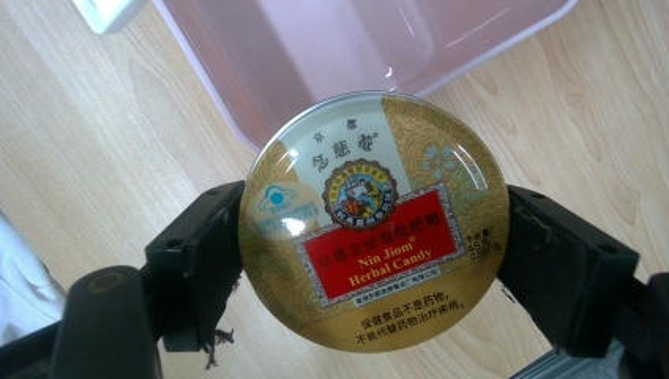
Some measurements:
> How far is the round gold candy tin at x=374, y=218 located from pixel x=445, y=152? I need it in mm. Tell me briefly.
Around 22 millimeters.
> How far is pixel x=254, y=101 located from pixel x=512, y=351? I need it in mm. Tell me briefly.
Around 301 millimeters.
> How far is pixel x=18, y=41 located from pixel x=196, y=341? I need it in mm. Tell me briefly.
Around 263 millimeters.
